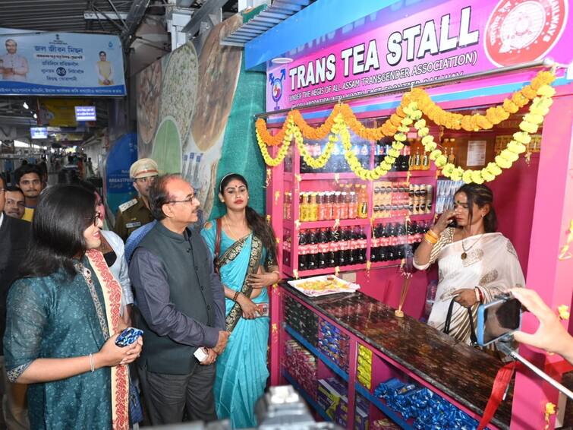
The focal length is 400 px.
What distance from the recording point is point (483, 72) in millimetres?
1607

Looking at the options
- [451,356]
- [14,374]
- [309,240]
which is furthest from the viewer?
[309,240]

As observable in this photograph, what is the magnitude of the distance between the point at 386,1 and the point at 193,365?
7.72 ft

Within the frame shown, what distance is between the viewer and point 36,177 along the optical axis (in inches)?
173

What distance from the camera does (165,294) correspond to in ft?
7.45

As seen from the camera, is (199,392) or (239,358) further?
(239,358)

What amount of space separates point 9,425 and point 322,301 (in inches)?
95.0

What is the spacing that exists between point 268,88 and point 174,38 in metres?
3.49

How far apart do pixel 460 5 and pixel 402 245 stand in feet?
8.96

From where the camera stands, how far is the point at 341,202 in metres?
3.79

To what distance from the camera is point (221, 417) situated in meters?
3.43

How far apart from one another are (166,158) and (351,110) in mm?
4519

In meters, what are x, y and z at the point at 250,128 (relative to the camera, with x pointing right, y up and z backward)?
(-0.35, 0.84, -3.92)

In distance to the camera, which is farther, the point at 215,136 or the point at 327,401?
the point at 215,136

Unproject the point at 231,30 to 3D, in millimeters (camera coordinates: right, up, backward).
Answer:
(-555, 1851, -4051)

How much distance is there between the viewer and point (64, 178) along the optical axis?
43.2ft

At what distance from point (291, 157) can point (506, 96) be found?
2.17 m

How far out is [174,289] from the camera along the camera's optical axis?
2365 millimetres

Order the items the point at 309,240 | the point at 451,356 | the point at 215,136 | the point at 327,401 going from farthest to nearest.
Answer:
the point at 215,136 > the point at 309,240 > the point at 327,401 > the point at 451,356

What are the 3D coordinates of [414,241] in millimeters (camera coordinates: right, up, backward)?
(1336, -282, -4238)

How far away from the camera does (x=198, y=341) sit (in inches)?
94.5

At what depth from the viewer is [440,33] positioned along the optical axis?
192cm

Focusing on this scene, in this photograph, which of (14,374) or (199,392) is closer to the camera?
(14,374)
